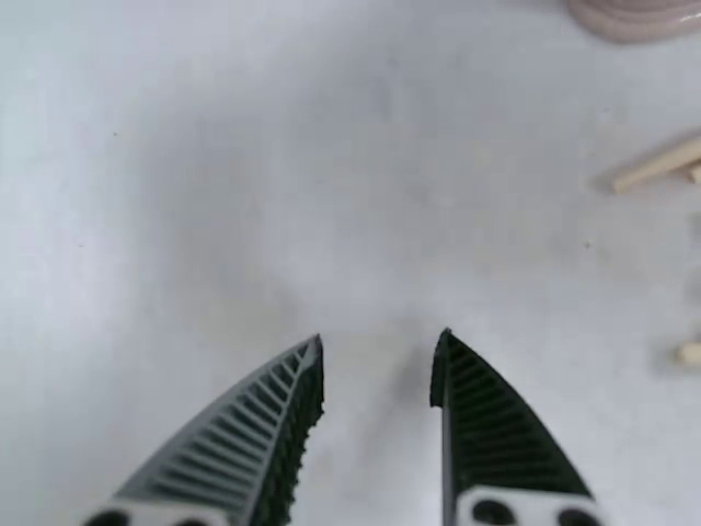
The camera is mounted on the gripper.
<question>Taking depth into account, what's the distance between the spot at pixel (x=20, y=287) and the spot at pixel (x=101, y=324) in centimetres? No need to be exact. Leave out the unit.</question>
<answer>5</answer>
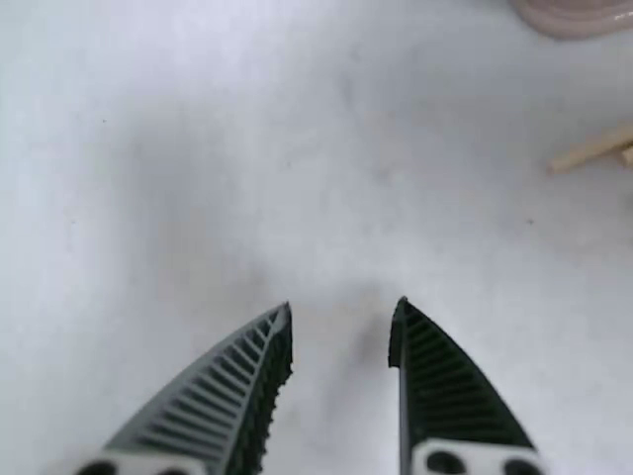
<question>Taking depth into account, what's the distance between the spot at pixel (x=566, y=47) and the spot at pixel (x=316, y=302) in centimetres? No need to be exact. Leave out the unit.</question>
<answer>13</answer>
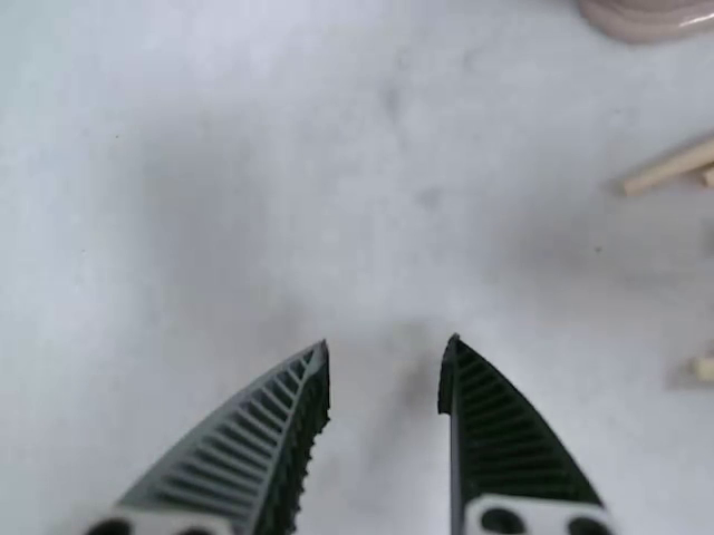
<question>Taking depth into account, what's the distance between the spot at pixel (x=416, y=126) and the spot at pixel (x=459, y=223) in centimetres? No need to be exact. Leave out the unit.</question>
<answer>4</answer>
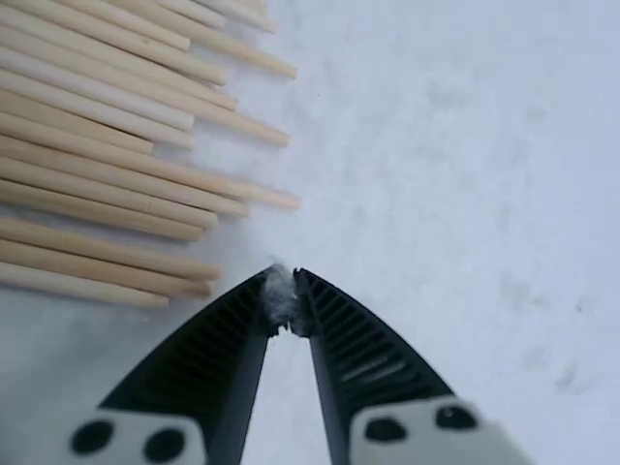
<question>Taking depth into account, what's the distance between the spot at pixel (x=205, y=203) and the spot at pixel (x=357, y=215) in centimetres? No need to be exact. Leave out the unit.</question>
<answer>5</answer>
